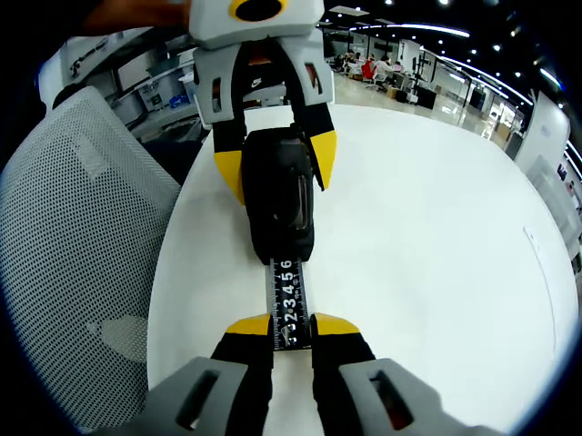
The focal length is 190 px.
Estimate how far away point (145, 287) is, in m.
0.154
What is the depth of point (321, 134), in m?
0.130
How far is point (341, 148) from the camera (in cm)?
26.3
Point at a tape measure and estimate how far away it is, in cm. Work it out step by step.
Location: (289, 312)
Opposite edges: (272, 305), (306, 302)
Apparent span = √((306 − 272)² + (305 − 302)²) = 34 px
Physical span ≈ 2.3 cm
Depth = focal length × physical span / apparent span = 190 × 2.3 / 34 = 12.9 cm
